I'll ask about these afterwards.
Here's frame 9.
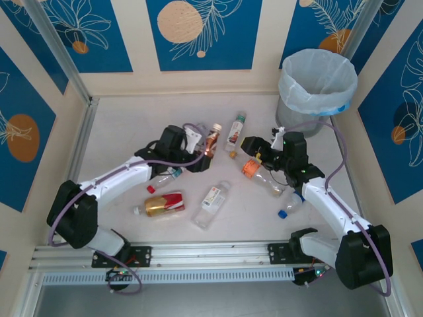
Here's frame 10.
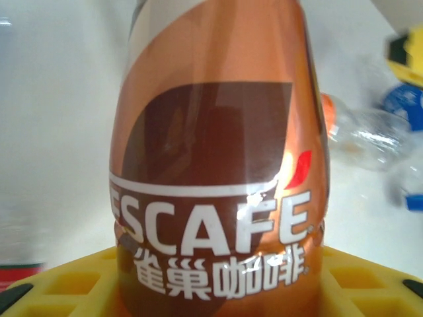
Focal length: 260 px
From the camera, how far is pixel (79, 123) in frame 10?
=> approx. 22.8 cm
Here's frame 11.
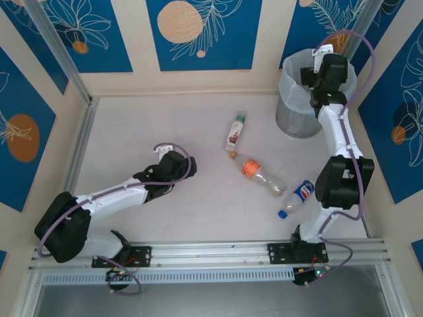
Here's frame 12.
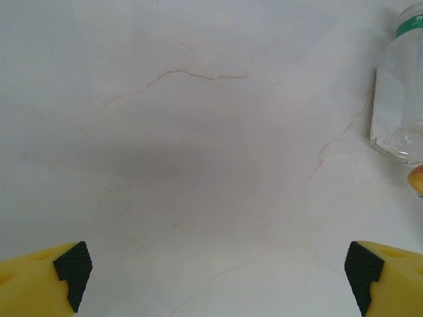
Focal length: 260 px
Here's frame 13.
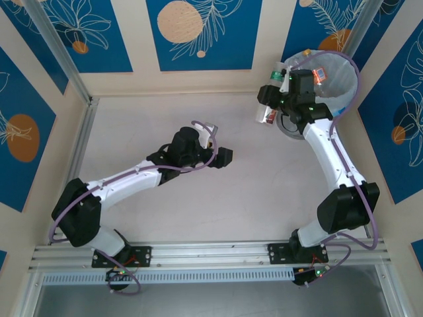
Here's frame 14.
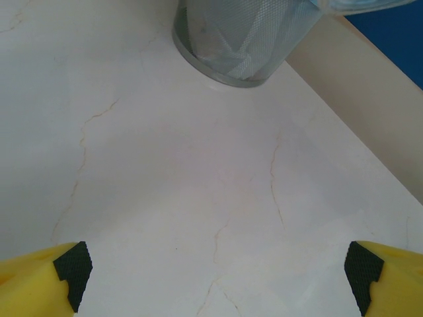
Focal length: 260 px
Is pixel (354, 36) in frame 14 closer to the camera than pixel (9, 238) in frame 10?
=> nope
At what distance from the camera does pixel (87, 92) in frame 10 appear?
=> approx. 23.8 cm
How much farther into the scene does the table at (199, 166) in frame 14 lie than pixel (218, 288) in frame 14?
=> approx. 7.2 cm
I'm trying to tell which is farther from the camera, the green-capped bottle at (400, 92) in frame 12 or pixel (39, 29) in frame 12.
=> the green-capped bottle at (400, 92) in frame 12
